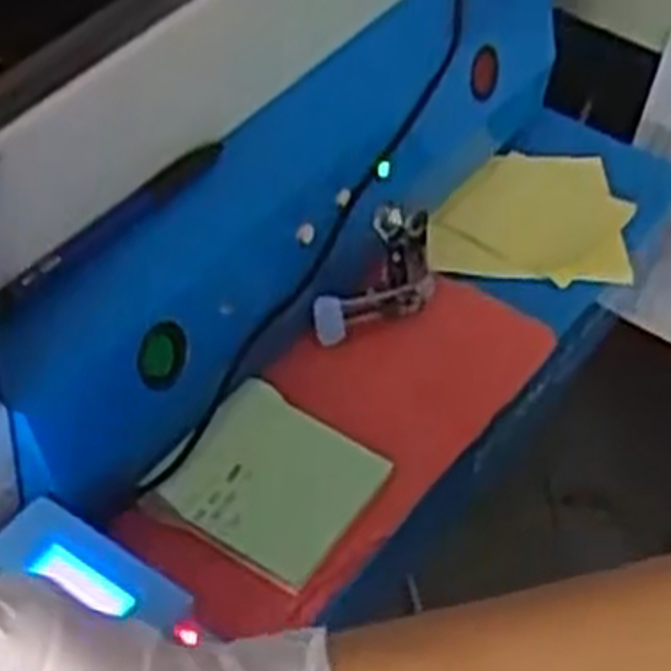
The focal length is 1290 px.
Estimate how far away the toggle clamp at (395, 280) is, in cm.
58.6
